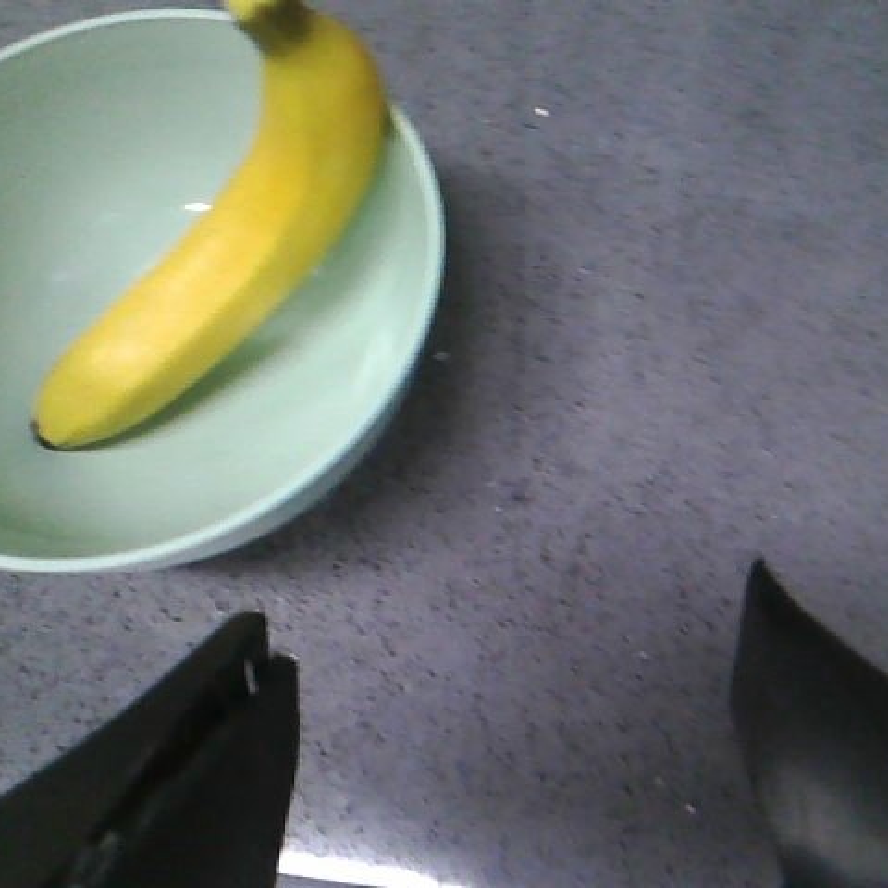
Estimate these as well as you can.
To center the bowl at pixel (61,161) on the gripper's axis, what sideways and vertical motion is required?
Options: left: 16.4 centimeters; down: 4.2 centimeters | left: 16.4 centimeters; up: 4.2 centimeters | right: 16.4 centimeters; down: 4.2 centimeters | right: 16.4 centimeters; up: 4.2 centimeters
left: 16.4 centimeters; up: 4.2 centimeters
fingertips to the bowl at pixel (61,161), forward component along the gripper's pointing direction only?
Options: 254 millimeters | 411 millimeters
254 millimeters
